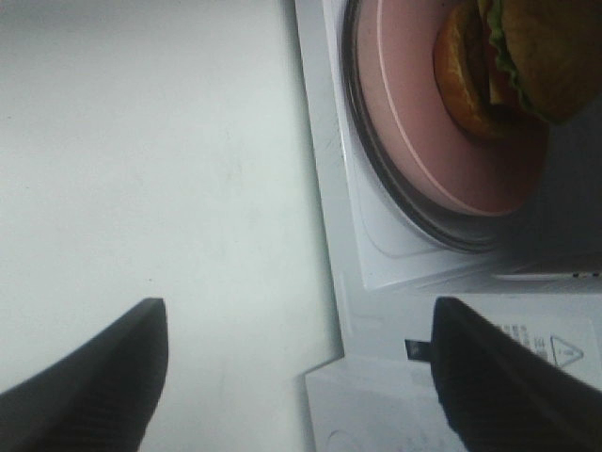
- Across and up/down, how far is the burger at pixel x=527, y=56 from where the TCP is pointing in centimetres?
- 14.5 cm to the right / 5.5 cm up
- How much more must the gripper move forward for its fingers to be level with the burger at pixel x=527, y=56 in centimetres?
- 20.6 cm
